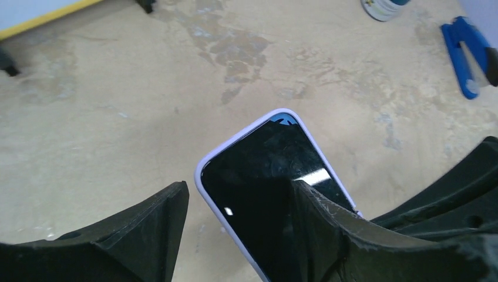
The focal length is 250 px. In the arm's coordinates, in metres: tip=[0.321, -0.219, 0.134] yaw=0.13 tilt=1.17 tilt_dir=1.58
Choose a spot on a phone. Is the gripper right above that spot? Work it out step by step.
Phone: at (268, 170)
Spot straight below the gripper: (239, 186)
Offset right in the image ≈ 0.015 m
Offset up in the image ≈ 0.008 m
Image right, in the arm's axes = (cos(yaw), sin(yaw)) = (cos(0.13), sin(0.13)) = (0.992, 0.130)
Image up, in the arm's axes = (-sin(yaw), cos(yaw)) = (-0.130, 0.992)
Move = offset right × image right + offset up × image up = 0.015 × (0.992, 0.130) + 0.008 × (-0.130, 0.992) = (0.014, 0.010) m
Goal = tip + move = (0.321, -0.219) + (0.014, 0.010) = (0.335, -0.209) m
Length of the move = √(0.014² + 0.010²) = 0.017 m
Lined up (within 0.02 m)? 0.017 < 0.02, so yes
